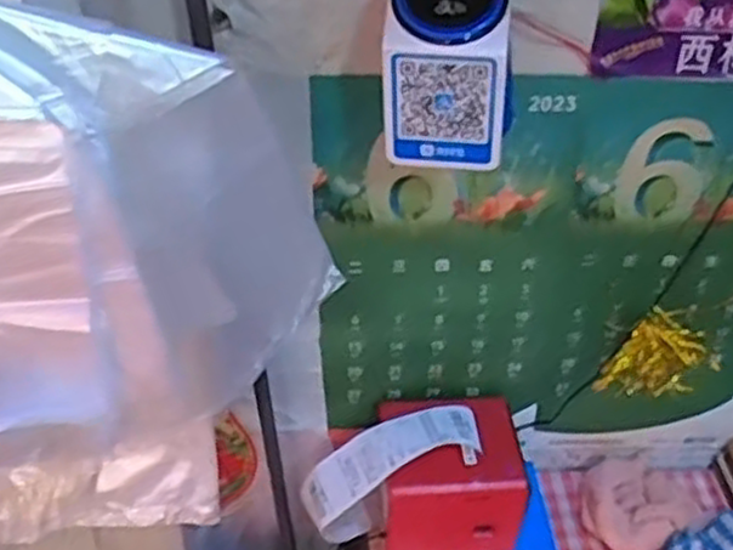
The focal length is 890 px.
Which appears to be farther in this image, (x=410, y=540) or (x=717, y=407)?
(x=717, y=407)

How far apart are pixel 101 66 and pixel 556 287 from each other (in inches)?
18.45

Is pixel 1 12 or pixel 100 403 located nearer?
pixel 1 12

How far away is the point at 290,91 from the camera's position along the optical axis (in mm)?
677

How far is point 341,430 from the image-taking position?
0.886 m

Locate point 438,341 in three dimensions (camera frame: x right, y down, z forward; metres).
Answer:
(0.067, 0.062, 0.817)

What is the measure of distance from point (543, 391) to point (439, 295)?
0.535 feet

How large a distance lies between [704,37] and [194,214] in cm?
41.7

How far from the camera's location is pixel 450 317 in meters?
0.804

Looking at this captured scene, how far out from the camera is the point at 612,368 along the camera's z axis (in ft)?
2.609

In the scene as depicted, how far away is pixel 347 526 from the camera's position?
83.5 centimetres

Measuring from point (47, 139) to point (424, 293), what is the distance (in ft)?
1.351

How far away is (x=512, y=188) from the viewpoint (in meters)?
0.739

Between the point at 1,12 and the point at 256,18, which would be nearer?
the point at 1,12

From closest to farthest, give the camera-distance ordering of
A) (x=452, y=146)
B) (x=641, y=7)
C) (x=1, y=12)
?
(x=1, y=12) → (x=452, y=146) → (x=641, y=7)

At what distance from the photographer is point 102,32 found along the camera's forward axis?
0.481 meters

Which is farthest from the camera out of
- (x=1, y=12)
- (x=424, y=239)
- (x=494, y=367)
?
(x=494, y=367)

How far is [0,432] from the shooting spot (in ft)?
1.612

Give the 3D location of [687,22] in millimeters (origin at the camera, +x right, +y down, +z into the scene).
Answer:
(245, -192, 669)

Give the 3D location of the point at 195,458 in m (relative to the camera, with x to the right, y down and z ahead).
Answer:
(-0.123, 0.133, 0.646)

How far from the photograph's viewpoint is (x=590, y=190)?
2.439 feet

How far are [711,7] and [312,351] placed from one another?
443 mm

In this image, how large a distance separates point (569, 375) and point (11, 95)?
0.590m
